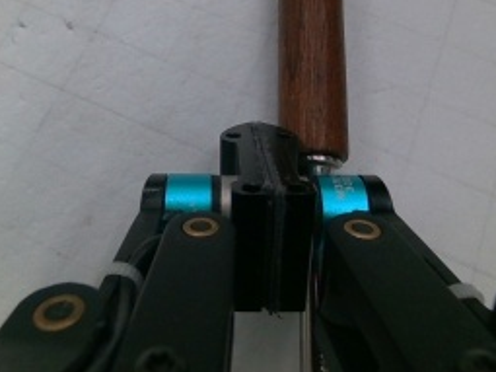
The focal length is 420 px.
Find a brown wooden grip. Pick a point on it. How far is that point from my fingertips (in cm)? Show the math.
Where the fingertips would meet: pixel (250, 168), depth ≈ 11.4 cm
Brown wooden grip: pixel (312, 53), depth ≈ 11.2 cm
Ahead = object depth − fingertip depth = 11.2 − 11.4 = -0.2 cm
Right of the fingertips ≈ 1.6 cm
Down from the fingertips ≈ -3.0 cm
Total distance = √(ahead² + right² + down²) = √((-0.2)² + 1.6² + (-3.0)²) = 3.4 cm
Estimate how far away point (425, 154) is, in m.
0.115
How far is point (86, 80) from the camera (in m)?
0.120
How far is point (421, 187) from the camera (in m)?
0.112
